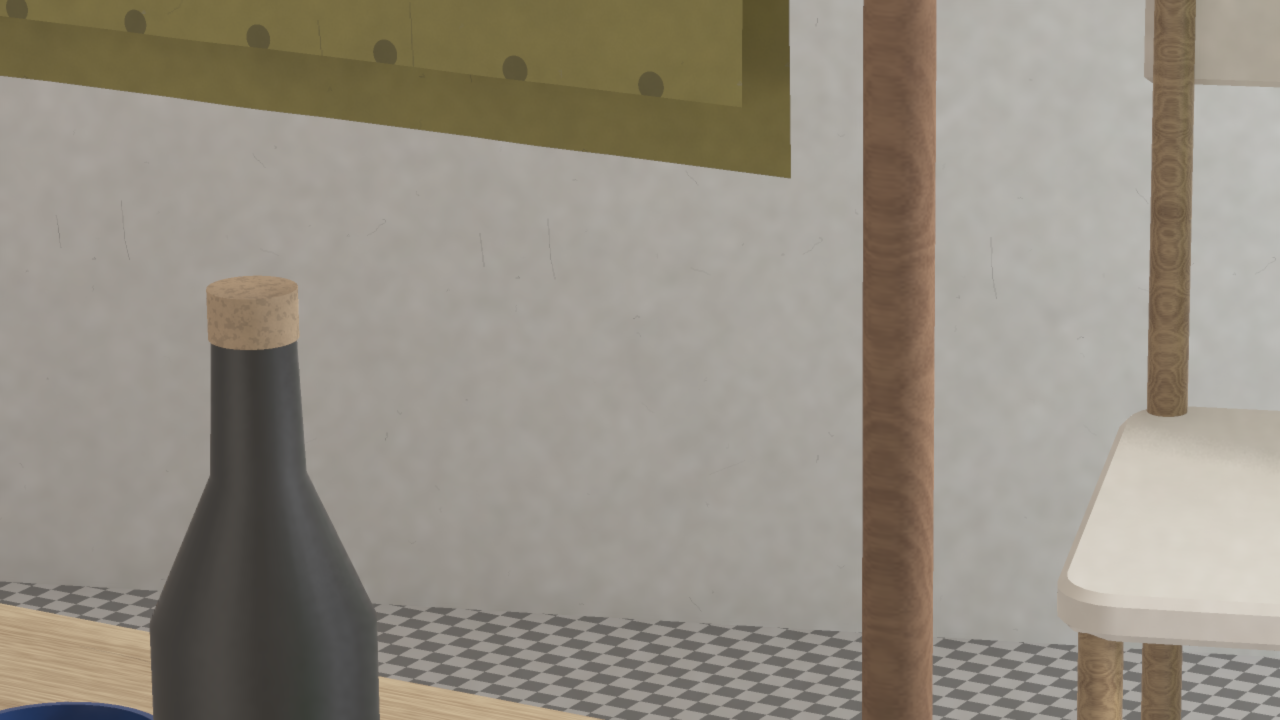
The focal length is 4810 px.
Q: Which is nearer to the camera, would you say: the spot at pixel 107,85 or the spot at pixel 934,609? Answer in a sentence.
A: The spot at pixel 107,85 is closer.
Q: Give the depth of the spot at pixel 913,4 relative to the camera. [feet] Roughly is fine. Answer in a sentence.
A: That's 5ft.
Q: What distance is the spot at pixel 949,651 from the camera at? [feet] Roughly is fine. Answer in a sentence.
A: The depth is 14ft.
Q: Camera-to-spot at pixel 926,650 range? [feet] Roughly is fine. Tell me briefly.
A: Depth: 6ft.
